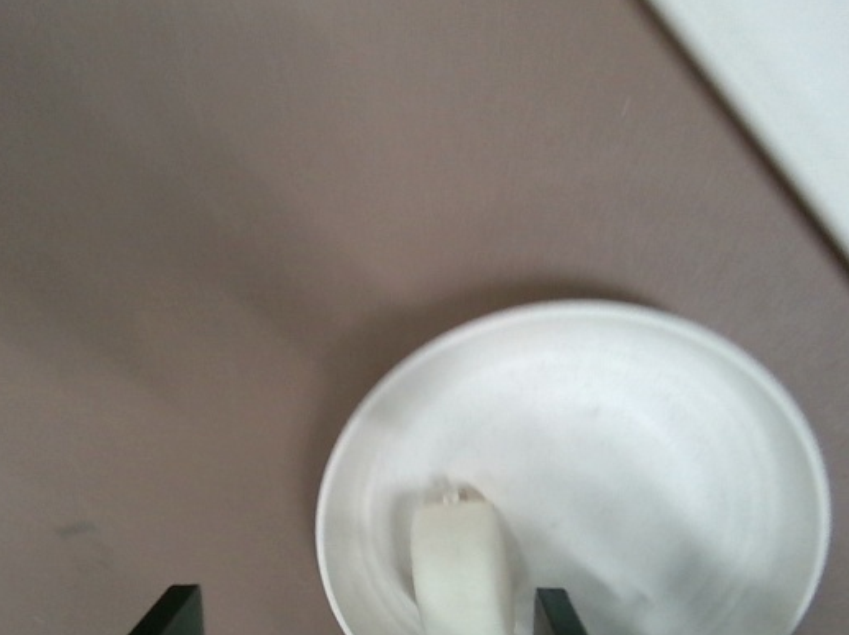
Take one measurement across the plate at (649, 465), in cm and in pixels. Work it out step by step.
True size ≈ 20.0 cm
Edge pixels: (320, 572), (820, 453)
Size in pixels = sqrt((820 - 320)^2 + (572 - 453)^2) = 514 px
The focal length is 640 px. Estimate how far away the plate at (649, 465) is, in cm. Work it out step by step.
Depth = focal length * true size / size in pixels = 640 * 20.0 / 514 = 24.9 cm
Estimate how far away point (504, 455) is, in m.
0.266
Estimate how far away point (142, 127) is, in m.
0.239
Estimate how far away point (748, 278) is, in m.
0.239
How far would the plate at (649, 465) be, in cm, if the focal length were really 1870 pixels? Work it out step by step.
Depth = focal length * true size / size in pixels = 1870 * 20.0 / 514 = 72.8 cm
